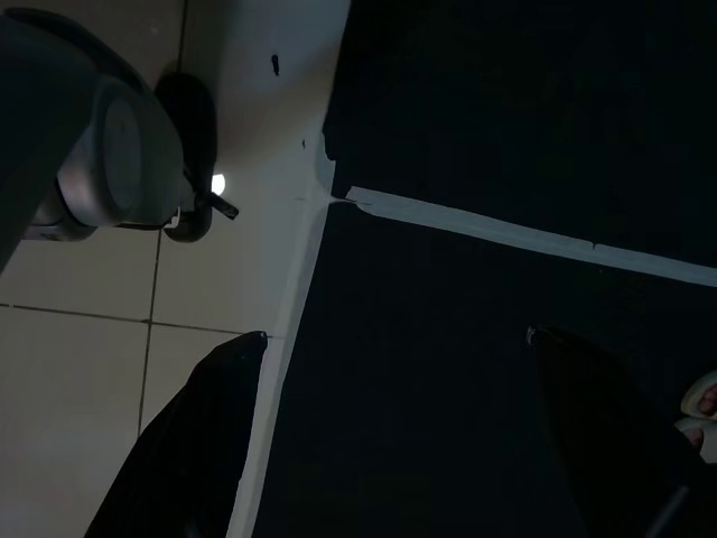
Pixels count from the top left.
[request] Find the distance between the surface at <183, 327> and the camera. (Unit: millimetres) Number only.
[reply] 597
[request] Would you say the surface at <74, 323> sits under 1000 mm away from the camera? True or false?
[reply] true
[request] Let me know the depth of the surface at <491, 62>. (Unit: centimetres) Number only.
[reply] 46.8
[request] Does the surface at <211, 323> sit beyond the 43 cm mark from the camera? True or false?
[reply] true
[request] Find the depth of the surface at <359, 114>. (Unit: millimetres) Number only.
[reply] 485
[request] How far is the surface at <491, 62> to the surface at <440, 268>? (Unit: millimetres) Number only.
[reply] 224
